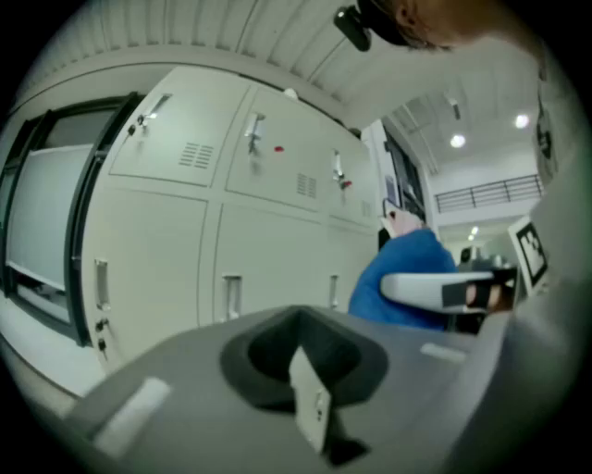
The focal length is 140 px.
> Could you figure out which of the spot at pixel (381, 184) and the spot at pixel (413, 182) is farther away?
The spot at pixel (413, 182).
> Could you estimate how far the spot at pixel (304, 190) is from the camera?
38 centimetres.
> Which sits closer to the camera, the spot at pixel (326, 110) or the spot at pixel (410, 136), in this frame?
The spot at pixel (326, 110).
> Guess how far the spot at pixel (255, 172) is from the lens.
31 centimetres.
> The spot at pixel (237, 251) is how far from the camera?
28 centimetres.
